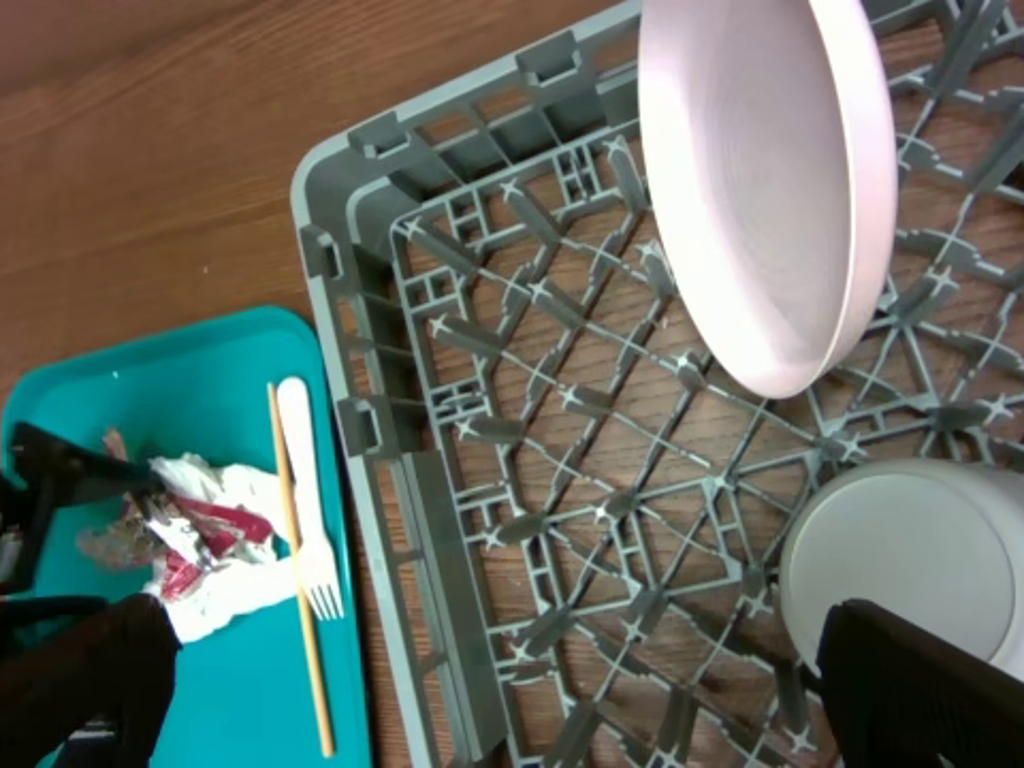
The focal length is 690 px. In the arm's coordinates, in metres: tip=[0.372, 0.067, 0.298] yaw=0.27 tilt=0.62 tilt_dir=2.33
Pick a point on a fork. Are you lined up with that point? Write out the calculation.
Fork: pixel (295, 404)
Going straight down, the gripper lands at: (672, 502)
Offset right in the picture ≈ -0.240 m
Offset up in the picture ≈ 0.058 m
Picture right, in the arm's axes = (cos(yaw), sin(yaw)) = (cos(0.27), sin(0.27)) = (0.964, 0.267)
Picture up, in the arm's axes = (-sin(yaw), cos(yaw)) = (-0.267, 0.964)
Move = offset right × picture right + offset up × picture up = -0.240 × (0.964, 0.267) + 0.058 × (-0.267, 0.964) = (-0.247, -0.008) m
Target = tip + move = (0.372, 0.067) + (-0.247, -0.008) = (0.125, 0.059) m
Length of the move = √((-0.247)² + (-0.008)²) = 0.247 m
Lined up (within 0.02 m)? 0.247 ≥ 0.02, so no
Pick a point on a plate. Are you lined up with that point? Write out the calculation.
Plate: pixel (764, 94)
Going straight down, the gripper lands at: (672, 502)
Offset right in the picture ≈ 0.048 m
Offset up in the picture ≈ 0.160 m
Picture right, in the arm's axes = (cos(yaw), sin(yaw)) = (cos(0.27), sin(0.27)) = (0.964, 0.267)
Picture up, in the arm's axes = (-sin(yaw), cos(yaw)) = (-0.267, 0.964)
Move = offset right × picture right + offset up × picture up = 0.048 × (0.964, 0.267) + 0.160 × (-0.267, 0.964) = (0.004, 0.167) m
Target = tip + move = (0.372, 0.067) + (0.004, 0.167) = (0.376, 0.234) m
Length of the move = √(0.004² + 0.167²) = 0.167 m
Lined up (within 0.02 m)? 0.167 ≥ 0.02, so no
